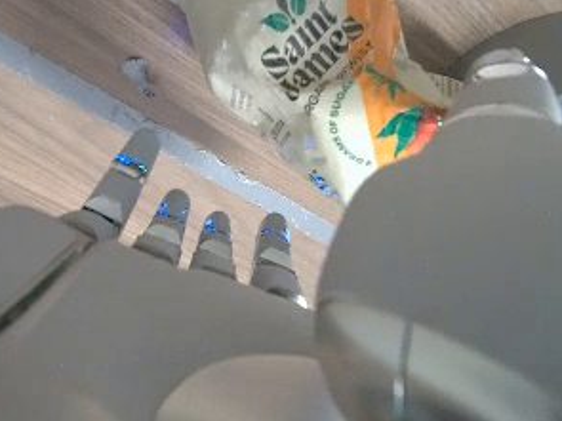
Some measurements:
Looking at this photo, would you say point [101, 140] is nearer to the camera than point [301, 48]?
nope
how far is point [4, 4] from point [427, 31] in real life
20.4 cm
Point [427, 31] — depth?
20.9 cm
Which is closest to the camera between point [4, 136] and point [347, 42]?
point [347, 42]
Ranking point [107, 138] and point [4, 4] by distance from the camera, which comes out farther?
point [107, 138]
